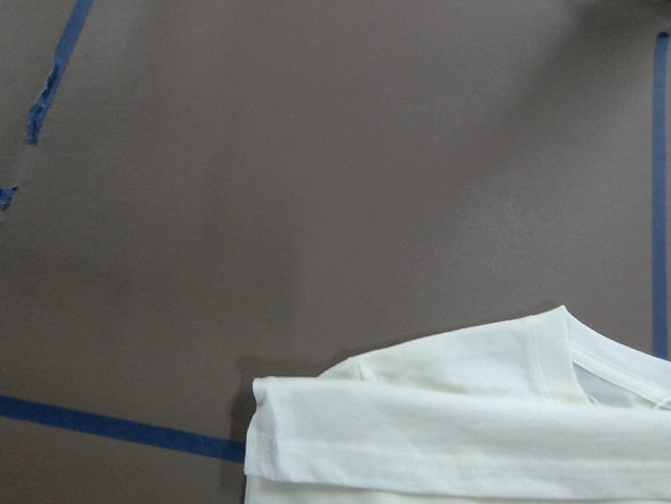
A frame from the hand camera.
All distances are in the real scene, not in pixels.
The Euclidean distance from point (551, 82) to point (512, 483) measures 262 mm.
In this image, the depth of point (386, 373) is roughly 291 mm.
Measured point to point, point (333, 323) and point (495, 78) are 203 mm apart.
Point (75, 361) appears at a camera distance of 271 mm.
Of point (333, 323) and point (495, 78), the one nearer the lens is point (333, 323).
As for point (25, 49) and point (551, 82), the farther away is point (551, 82).
Point (512, 483) is at a depth of 280 mm.
